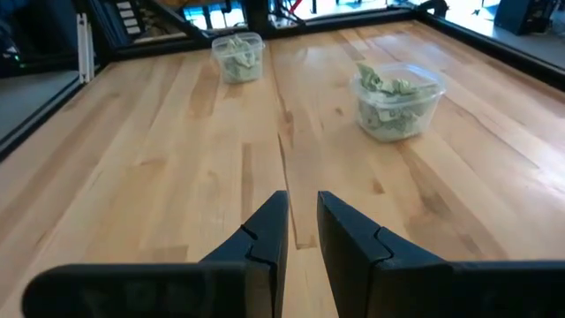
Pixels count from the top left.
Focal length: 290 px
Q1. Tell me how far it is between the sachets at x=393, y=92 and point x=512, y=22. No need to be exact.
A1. 333 centimeters

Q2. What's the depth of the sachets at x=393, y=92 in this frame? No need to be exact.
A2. 30 centimeters

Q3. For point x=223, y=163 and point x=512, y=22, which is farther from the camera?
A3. Point x=512, y=22

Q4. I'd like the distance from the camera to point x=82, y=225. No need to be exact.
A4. 27 centimeters

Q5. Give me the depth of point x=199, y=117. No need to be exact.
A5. 41 centimeters

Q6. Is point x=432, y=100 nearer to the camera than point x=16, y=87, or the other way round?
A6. Point x=432, y=100

